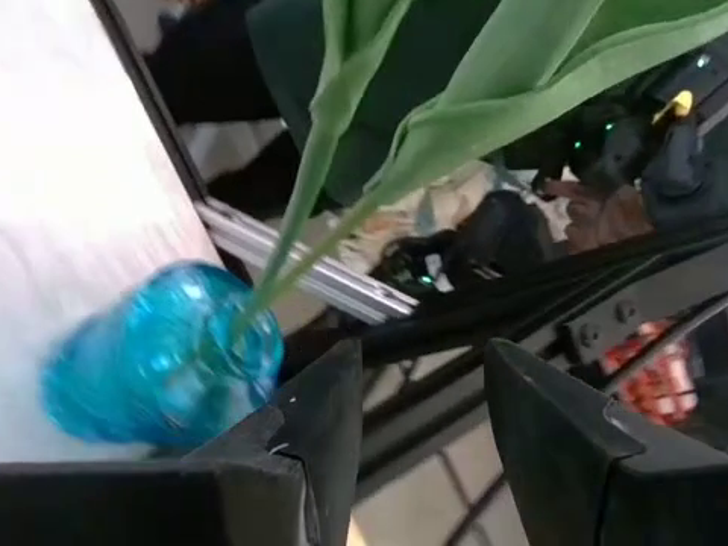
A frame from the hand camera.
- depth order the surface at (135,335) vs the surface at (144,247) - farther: The surface at (144,247)
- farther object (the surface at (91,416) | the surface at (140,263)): The surface at (140,263)
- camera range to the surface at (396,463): 16.3 centimetres
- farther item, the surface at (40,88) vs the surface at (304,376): The surface at (40,88)
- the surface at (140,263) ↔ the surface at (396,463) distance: 18.0 centimetres
